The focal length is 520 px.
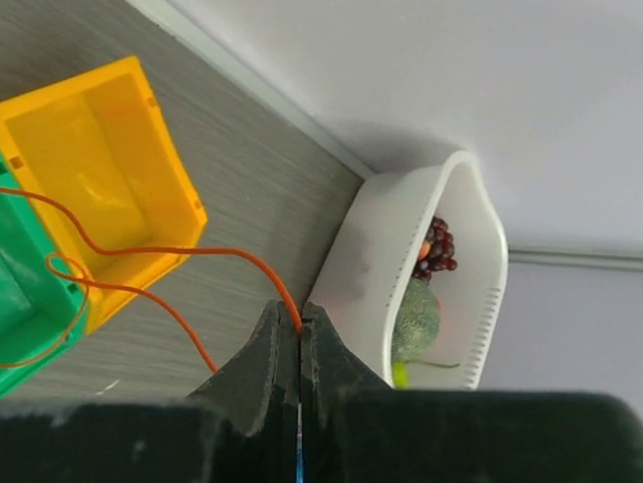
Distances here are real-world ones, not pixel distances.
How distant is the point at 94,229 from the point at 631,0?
458mm

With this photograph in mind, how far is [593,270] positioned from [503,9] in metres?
0.65

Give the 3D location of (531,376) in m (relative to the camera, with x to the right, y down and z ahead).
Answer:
(0.377, 0.242, 0.924)

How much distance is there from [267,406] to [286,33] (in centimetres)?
50.1

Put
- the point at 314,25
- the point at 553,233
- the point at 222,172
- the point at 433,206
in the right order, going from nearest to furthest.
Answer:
the point at 314,25 < the point at 222,172 < the point at 433,206 < the point at 553,233

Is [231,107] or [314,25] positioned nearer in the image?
[314,25]

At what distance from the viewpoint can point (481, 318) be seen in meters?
0.79

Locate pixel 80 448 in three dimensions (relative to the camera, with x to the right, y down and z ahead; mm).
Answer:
(-15, 13, 32)

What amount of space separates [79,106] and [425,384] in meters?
0.59

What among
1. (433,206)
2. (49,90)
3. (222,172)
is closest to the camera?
(49,90)

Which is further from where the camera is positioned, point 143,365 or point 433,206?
point 433,206

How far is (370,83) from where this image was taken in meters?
0.57

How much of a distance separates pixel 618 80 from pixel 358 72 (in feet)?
0.81

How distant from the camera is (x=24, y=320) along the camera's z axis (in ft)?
1.27

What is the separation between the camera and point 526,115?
1.846 feet

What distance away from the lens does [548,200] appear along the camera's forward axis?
0.77 m

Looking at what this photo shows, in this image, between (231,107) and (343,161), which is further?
(343,161)

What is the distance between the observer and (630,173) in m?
0.63

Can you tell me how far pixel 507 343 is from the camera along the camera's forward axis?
96.5cm

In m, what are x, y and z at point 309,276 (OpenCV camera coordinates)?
(-0.016, 0.046, 0.666)

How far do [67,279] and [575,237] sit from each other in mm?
817

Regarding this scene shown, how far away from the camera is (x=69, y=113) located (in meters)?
0.41

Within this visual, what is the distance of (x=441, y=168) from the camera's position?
62.8 cm
